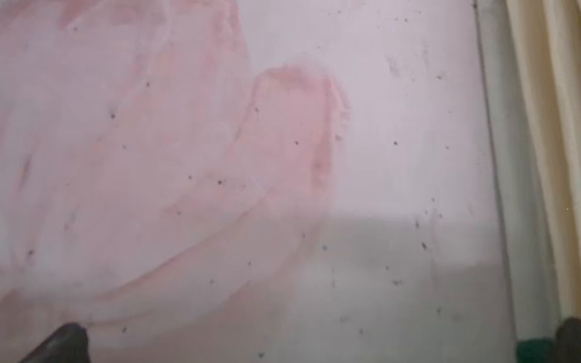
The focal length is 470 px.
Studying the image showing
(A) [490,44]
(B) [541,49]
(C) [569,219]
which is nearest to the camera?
(C) [569,219]

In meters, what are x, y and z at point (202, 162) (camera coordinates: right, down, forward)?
(-0.024, -0.006, 0.131)

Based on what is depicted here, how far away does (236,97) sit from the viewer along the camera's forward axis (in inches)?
5.46

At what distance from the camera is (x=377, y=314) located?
127 mm

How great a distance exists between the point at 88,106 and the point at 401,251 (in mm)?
92

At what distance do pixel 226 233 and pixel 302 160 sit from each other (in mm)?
28

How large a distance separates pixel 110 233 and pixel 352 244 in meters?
0.061

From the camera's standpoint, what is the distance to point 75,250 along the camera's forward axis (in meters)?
0.119

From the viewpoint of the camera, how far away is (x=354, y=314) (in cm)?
12.6

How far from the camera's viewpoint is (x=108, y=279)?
4.67 inches

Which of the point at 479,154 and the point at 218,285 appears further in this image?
the point at 479,154

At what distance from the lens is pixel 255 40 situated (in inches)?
5.76

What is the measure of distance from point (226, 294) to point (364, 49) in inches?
3.28

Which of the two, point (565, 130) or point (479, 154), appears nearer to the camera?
point (565, 130)

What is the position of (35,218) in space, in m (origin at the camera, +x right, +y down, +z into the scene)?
(-0.060, 0.007, 0.119)

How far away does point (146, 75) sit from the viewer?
136 mm

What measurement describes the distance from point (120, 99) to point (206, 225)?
1.60 inches

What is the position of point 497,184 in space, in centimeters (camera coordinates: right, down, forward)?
(6.5, 0.0, 14.6)

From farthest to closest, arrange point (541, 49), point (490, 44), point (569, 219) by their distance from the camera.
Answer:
point (490, 44), point (541, 49), point (569, 219)

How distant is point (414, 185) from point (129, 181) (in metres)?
0.079

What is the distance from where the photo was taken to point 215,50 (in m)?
0.143

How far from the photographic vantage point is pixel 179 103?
5.32 inches
